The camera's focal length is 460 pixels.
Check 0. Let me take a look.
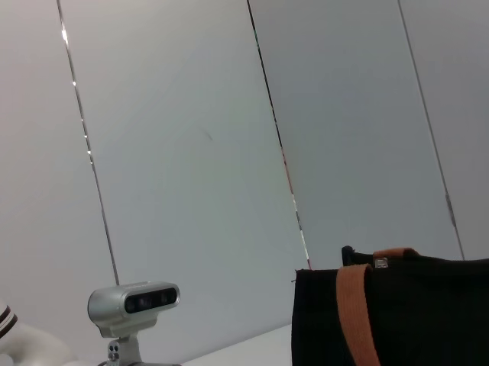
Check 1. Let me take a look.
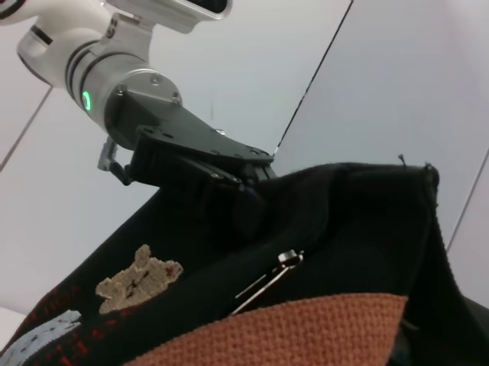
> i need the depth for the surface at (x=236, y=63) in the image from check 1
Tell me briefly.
32.9 inches from the camera.
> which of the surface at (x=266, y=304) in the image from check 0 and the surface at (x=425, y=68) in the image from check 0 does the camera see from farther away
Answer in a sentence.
The surface at (x=266, y=304) in the image from check 0 lies farther out.
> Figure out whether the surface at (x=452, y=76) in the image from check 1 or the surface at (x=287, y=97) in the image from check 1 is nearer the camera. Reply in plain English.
The surface at (x=452, y=76) in the image from check 1, by the look of it.
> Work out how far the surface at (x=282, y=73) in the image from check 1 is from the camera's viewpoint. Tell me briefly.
Close to 35.2 inches.
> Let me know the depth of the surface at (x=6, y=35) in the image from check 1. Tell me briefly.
24.6 inches, roughly.
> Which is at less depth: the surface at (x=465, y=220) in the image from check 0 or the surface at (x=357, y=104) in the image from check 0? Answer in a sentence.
The surface at (x=465, y=220) in the image from check 0 is nearer the lens.
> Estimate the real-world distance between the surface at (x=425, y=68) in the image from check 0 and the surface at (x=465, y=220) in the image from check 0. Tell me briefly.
~9.3 inches
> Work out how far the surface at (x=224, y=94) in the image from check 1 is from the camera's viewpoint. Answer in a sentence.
That's 32.7 inches.
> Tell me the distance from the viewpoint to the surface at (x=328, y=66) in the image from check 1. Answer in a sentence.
The camera is 36.5 inches from the surface at (x=328, y=66) in the image from check 1.
